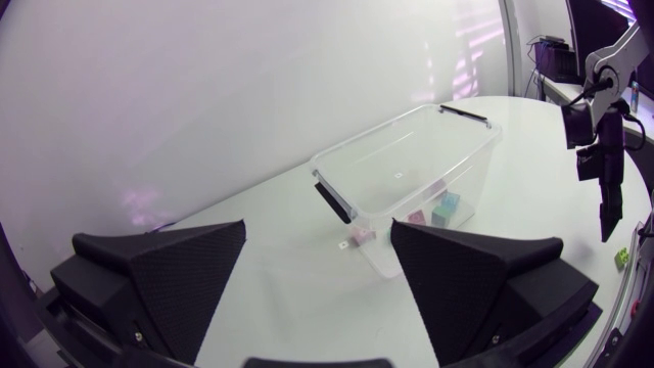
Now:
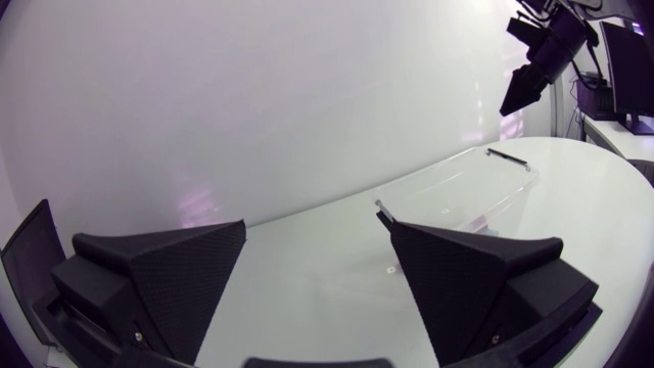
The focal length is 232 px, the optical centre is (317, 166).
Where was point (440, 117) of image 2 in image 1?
[386, 77]
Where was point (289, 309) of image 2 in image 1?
[241, 300]
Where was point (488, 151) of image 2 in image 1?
[441, 108]
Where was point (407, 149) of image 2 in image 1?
[352, 113]
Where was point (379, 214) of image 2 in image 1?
[318, 185]
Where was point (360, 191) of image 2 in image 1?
[305, 162]
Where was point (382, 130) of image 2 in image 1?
[323, 94]
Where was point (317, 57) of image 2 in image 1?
[248, 23]
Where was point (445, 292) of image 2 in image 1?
on the gripper
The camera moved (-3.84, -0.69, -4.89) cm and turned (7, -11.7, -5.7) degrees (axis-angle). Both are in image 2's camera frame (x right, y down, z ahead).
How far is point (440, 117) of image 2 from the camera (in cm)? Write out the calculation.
In image 1: (386, 77)
Lens distortion: too large to triangulate
Depth: about 75.7 cm
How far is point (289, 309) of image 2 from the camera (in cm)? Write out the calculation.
In image 1: (241, 300)
Lens distortion: too large to triangulate
Depth: about 41.1 cm
